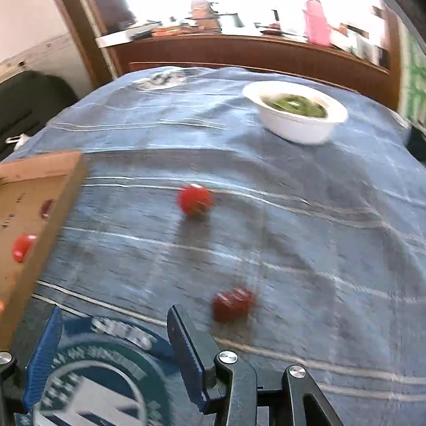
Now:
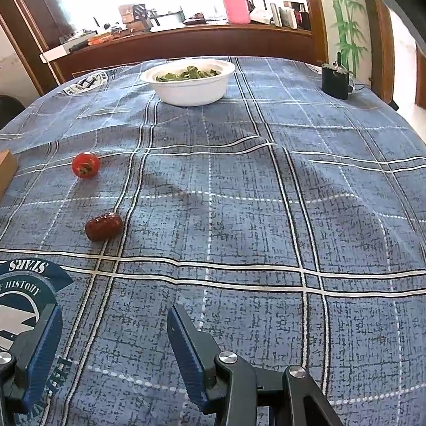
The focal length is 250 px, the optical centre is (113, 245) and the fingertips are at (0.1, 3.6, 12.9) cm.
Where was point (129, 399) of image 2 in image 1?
out of view
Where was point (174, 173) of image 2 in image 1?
[300, 240]
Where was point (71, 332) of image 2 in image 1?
out of view
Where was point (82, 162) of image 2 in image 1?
[195, 199]
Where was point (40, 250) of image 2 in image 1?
[140, 314]
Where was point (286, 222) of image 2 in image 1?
[390, 323]
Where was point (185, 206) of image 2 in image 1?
[314, 291]
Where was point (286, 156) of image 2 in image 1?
[395, 240]
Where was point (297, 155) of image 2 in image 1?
[401, 240]
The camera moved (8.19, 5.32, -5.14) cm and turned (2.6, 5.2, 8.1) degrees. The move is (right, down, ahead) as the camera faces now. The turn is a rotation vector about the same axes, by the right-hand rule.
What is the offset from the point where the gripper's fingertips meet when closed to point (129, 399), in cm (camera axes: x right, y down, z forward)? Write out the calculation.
In image 1: out of view, so can't triangulate
Depth by eye ~ 12.7 cm
Right of the camera ~ 1.0 cm
Down from the camera ~ 9.1 cm
Offset = (right, down, depth) - fingertips = (1.0, 9.1, 12.7) - (0.1, 3.6, 12.9) = (0.9, 5.5, -0.2) cm
Between the fingers? no
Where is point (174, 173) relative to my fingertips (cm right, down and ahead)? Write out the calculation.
In image 1: (300, 240)
Lens distortion: too large to triangulate
Depth by eye ~ 23.3 cm
Right of the camera ~ 6.0 cm
Down from the camera ~ -7.0 cm
Offset = (right, down, depth) - fingertips = (6.0, -7.0, 23.3) - (0.1, 3.6, 12.9) = (5.9, -10.6, 10.4) cm
Between the fingers? no
